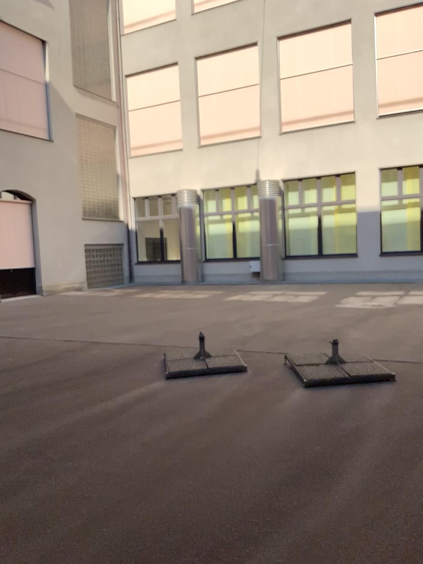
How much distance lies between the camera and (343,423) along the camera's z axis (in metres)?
3.59

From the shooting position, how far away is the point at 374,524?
2346 mm

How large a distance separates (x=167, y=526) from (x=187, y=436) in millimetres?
1096

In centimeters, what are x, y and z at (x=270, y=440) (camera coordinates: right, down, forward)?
(41, 113, 336)

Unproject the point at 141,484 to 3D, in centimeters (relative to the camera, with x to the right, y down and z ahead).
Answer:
(-43, 122, 285)

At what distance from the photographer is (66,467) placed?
312 centimetres

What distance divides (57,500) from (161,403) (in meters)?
1.60

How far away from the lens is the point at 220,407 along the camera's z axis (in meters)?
4.06

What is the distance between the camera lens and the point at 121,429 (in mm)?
3709

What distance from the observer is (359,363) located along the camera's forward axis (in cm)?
489

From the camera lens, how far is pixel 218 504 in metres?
2.59

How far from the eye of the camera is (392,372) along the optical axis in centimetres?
464

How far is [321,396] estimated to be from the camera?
4172 millimetres

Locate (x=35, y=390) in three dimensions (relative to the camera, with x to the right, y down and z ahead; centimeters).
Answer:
(-180, 112, 486)

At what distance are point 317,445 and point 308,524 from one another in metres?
0.91
